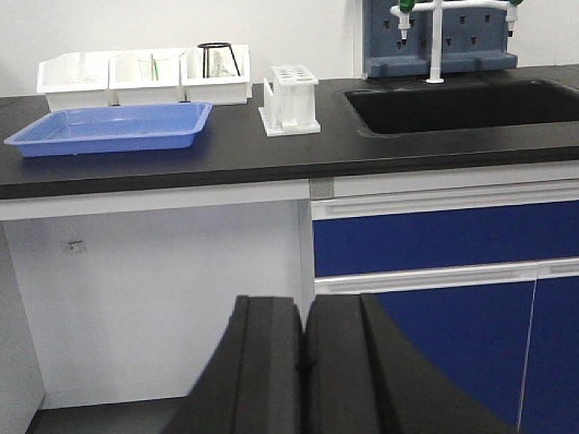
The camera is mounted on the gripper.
Operator: Could you check if the spot at pixel [79, 409] is closer to the camera than 0.6 meters? Yes or no?
Robot: No
Operator: How far is the spot at pixel [62, 106] from where the picture was taken in metres? Reply in plain English.
Robot: The spot at pixel [62, 106] lies at roughly 1.24 meters from the camera.
Operator: Need depth of the spot at pixel [200, 48] from the camera. (in metres) Reply in plain English.
Robot: In camera coordinates, the spot at pixel [200, 48] has a depth of 1.27 meters.
Operator: Give me the range from the camera to the spot at pixel [91, 347]. (in metres) Reply in plain English.
Robot: The spot at pixel [91, 347] lies at roughly 1.37 meters from the camera.
Operator: how far away is the spot at pixel [181, 98] from the camera in this shot
(in metres) Reply in plain English.
Robot: The range from the camera to the spot at pixel [181, 98] is 1.27 meters.
Operator: what is distance of the spot at pixel [547, 222] to the camera
(in metres) Reply in plain English.
Robot: The scene depth at the spot at pixel [547, 222] is 0.90 meters.
